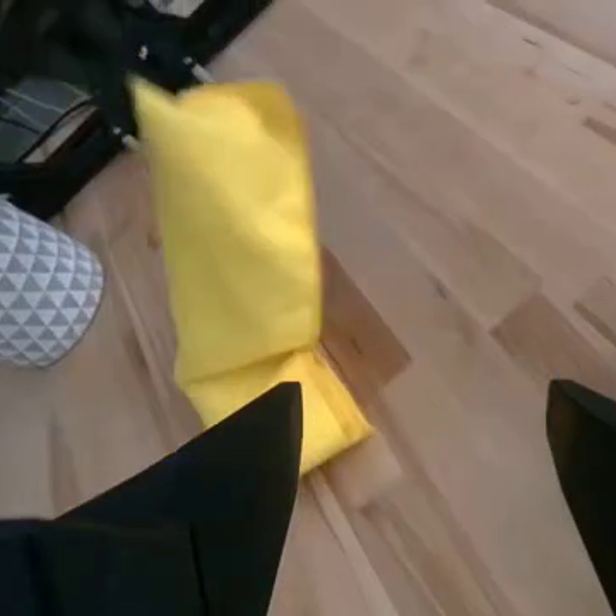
The arm's lateral step to align the jaws with the yellow cloth seen at (221, 136) is 81mm to the left.
The gripper's remaining advance to be level with the yellow cloth seen at (221, 136) is 169mm.
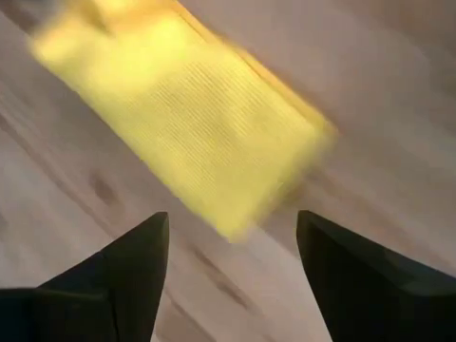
The gripper's remaining advance to be level with the yellow cloth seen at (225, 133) is 93mm.
